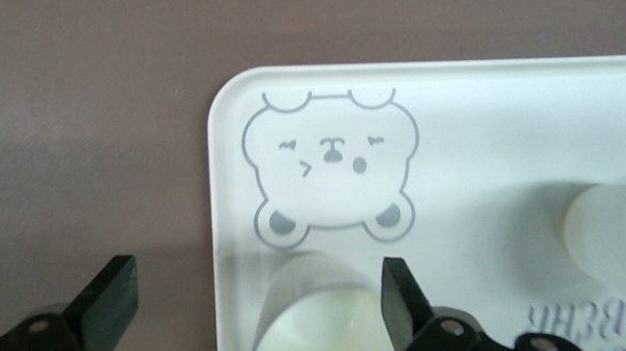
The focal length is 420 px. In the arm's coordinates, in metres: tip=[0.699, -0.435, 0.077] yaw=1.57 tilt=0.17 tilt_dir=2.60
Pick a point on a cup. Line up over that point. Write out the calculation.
Cup: pixel (596, 217)
Going straight down, the gripper lands at: (256, 239)
Gap right in the picture ≈ 0.188 m
Gap up in the picture ≈ 0.009 m
Picture right, in the arm's axes = (cos(yaw), sin(yaw)) = (cos(1.57), sin(1.57)) = (0.001, 1.000)
Picture up, in the arm's axes = (-sin(yaw), cos(yaw)) = (-1.000, 0.001)
Move = gap right × picture right + gap up × picture up = 0.188 × (0.001, 1.000) + 0.009 × (-1.000, 0.001) = (-0.009, 0.188) m
Target = tip + move = (0.699, -0.435) + (-0.009, 0.188) = (0.690, -0.247) m
Length of the move = √((-0.009)² + 0.188²) = 0.188 m
Lined up before the move (within 0.02 m)? 0.188 ≥ 0.02, so no
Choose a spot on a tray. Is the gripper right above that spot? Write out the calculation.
Tray: pixel (447, 166)
Going straight down, the gripper lands at: (256, 239)
Gap right in the picture ≈ 0.115 m
Gap up in the picture ≈ 0.038 m
Picture right, in the arm's axes = (cos(yaw), sin(yaw)) = (cos(1.57), sin(1.57)) = (0.001, 1.000)
Picture up, in the arm's axes = (-sin(yaw), cos(yaw)) = (-1.000, 0.001)
Move = gap right × picture right + gap up × picture up = 0.115 × (0.001, 1.000) + 0.038 × (-1.000, 0.001) = (-0.038, 0.115) m
Target = tip + move = (0.699, -0.435) + (-0.038, 0.115) = (0.661, -0.320) m
Length of the move = √((-0.038)² + 0.115²) = 0.121 m
Lined up (within 0.02 m)? 0.121 ≥ 0.02, so no
